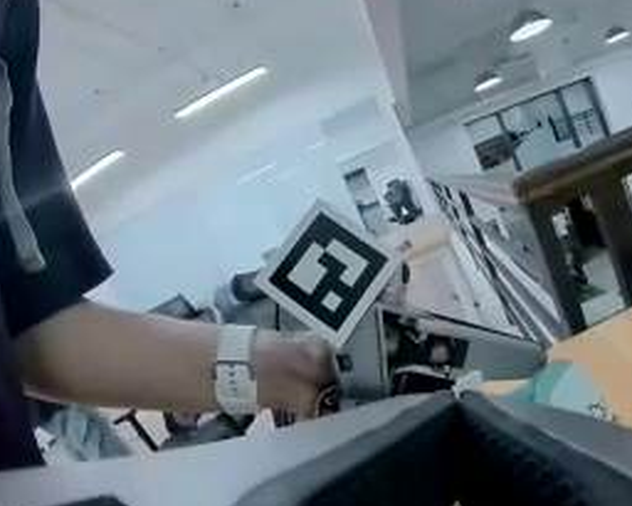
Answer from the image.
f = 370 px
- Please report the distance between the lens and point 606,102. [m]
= 4.436
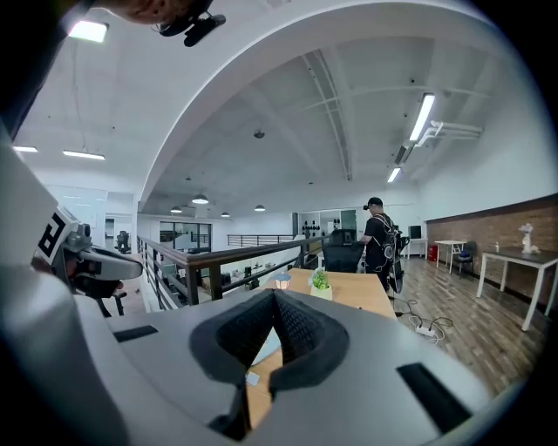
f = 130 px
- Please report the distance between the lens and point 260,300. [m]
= 0.087
